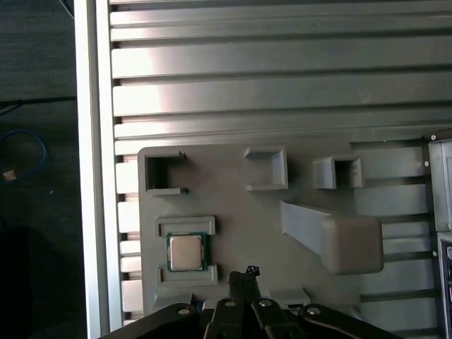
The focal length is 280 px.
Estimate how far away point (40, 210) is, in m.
1.117
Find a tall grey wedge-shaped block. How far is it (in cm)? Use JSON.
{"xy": [347, 243], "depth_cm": 14.3}
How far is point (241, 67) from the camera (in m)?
0.294
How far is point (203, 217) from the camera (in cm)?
27.0
